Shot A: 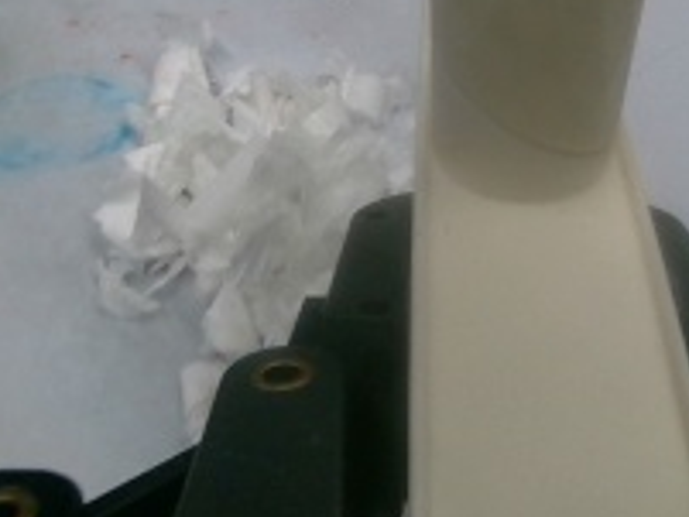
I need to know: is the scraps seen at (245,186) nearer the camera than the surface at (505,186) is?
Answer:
no
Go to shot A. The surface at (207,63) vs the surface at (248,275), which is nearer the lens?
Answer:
surface at (248,275)
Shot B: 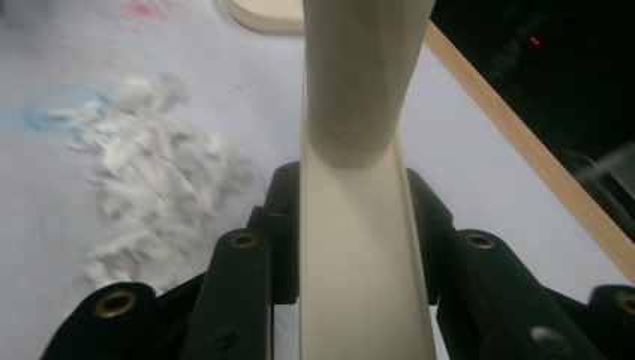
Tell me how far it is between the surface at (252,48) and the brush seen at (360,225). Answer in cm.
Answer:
27.1
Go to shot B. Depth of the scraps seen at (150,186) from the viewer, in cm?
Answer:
19.8
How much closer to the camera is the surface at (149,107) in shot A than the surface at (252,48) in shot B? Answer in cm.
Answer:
5.0
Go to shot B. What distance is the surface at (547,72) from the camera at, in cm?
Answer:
149.3
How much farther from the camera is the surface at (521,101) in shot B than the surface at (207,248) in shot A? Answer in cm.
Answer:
137.6
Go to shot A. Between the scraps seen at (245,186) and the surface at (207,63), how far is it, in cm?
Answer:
6.2
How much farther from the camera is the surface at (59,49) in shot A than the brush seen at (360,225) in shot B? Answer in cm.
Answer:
19.8
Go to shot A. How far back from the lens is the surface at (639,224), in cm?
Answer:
8.5
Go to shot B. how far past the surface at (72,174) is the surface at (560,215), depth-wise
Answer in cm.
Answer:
12.6
